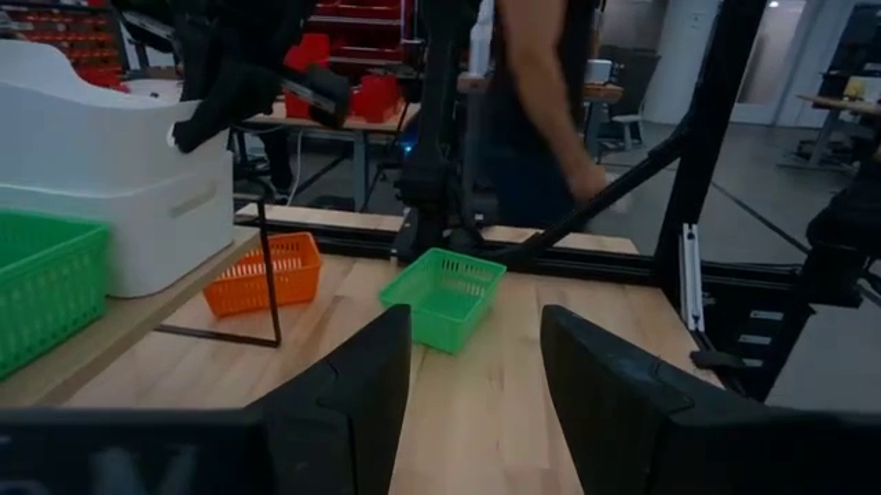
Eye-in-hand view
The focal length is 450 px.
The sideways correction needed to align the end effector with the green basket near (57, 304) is 10 inches to the left.
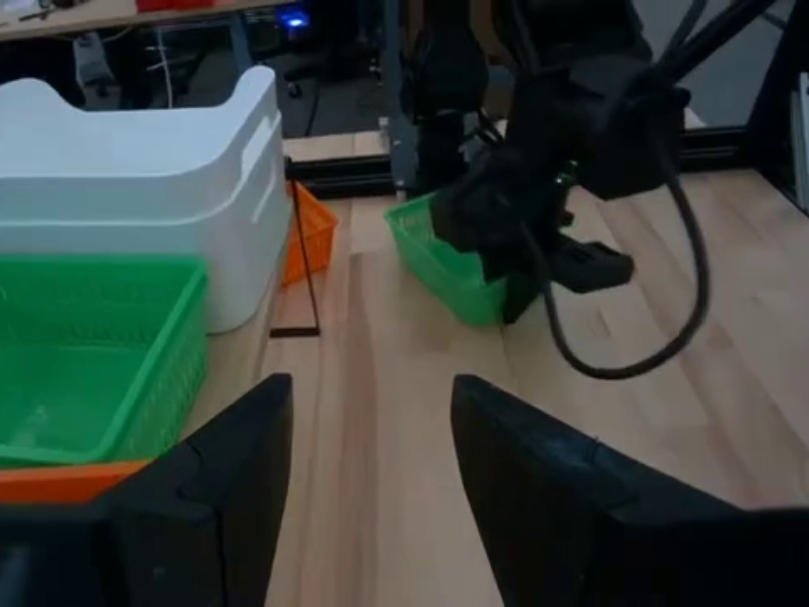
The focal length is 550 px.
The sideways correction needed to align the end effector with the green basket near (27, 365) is 7 inches to the left.
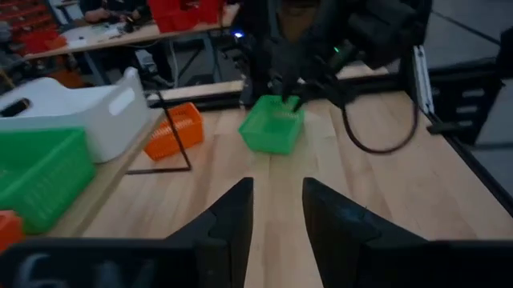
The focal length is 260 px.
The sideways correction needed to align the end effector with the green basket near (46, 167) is 9 inches to the left.
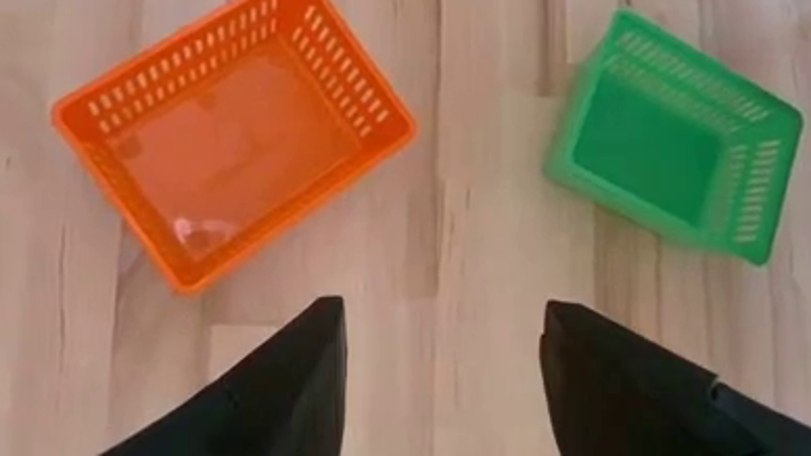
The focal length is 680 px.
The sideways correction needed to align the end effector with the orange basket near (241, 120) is 4 inches to the left.
